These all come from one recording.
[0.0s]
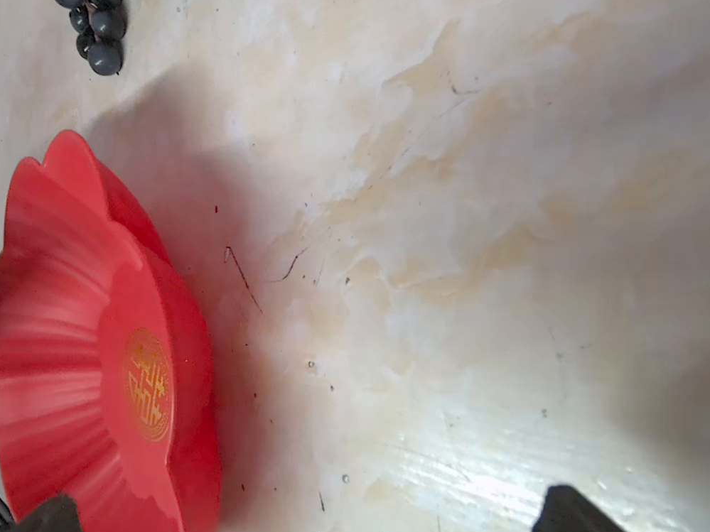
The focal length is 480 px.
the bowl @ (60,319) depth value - 285 millimeters
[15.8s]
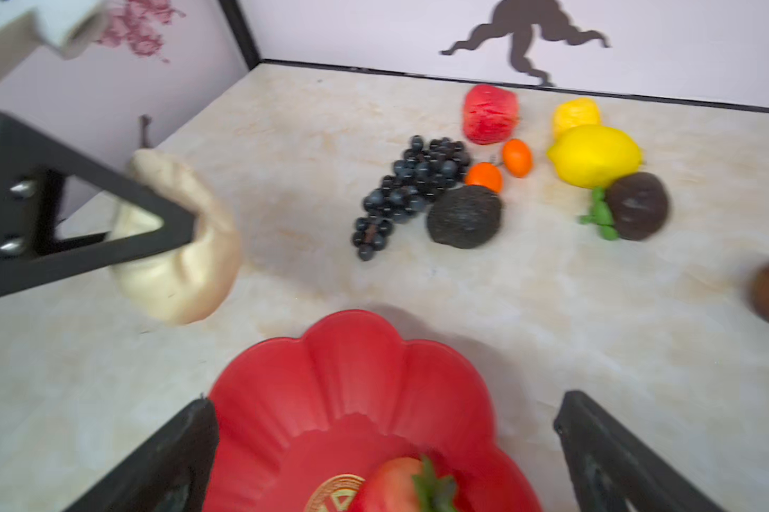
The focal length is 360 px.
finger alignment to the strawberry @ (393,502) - right by 2 millimeters, down by 146 millimeters
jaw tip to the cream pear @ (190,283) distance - 137 millimeters
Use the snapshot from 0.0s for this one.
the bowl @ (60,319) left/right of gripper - left
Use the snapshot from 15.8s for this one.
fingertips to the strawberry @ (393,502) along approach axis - 54 millimeters
